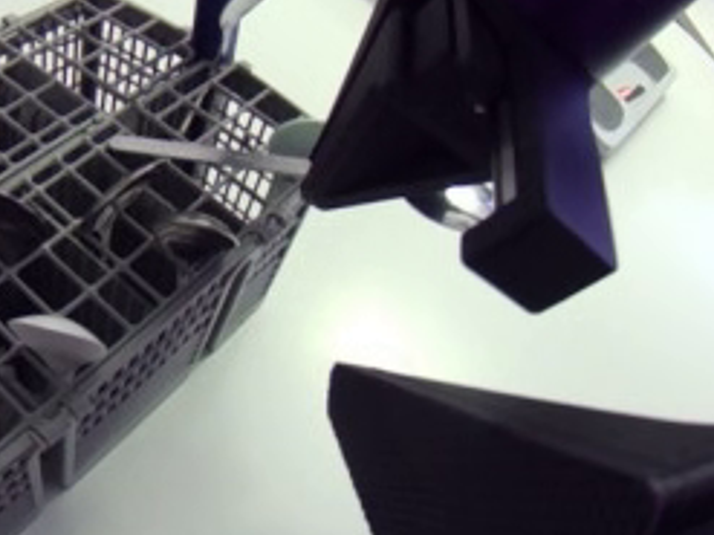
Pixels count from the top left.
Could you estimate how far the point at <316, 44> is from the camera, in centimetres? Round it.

I'd estimate 51cm.

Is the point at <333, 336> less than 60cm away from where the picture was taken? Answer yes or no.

yes

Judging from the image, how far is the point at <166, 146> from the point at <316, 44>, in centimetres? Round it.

It's about 32cm.

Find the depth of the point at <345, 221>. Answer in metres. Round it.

Roughly 0.41m.

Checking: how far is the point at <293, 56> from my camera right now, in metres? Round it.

Around 0.49m.

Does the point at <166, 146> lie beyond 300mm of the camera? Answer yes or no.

no

